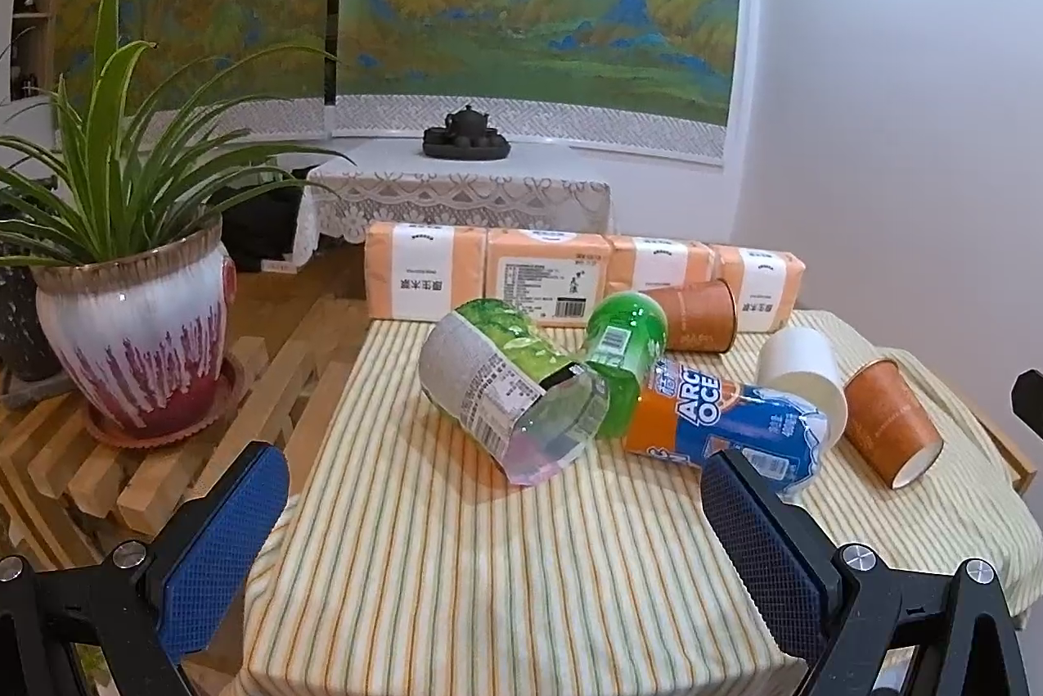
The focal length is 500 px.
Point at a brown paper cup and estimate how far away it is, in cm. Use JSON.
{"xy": [699, 314], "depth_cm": 41.7}
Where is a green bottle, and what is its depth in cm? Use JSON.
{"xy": [627, 328], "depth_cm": 35.6}
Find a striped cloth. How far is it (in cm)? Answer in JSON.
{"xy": [427, 602], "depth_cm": 20.6}
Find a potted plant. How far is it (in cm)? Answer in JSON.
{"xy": [114, 340], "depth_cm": 24.0}
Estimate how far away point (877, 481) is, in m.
0.28
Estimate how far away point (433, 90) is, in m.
1.67
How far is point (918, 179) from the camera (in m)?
0.86
